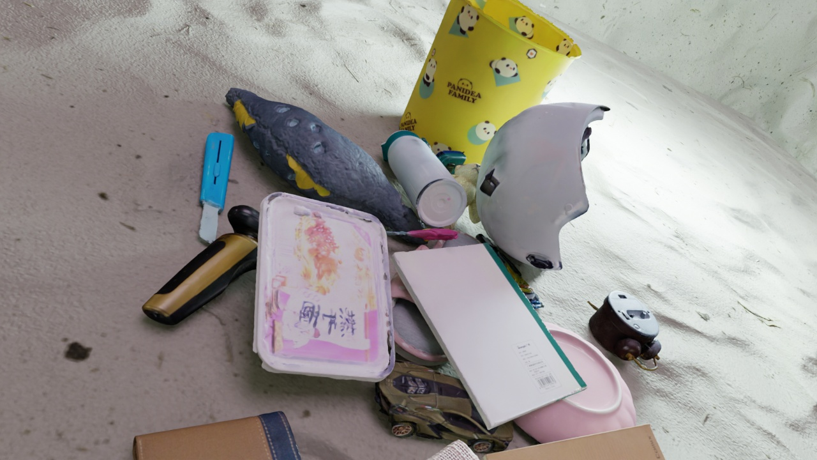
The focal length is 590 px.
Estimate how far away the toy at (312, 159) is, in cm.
76.3
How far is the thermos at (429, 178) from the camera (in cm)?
83.0
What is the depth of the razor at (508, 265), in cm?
82.4
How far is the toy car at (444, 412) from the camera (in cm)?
57.3
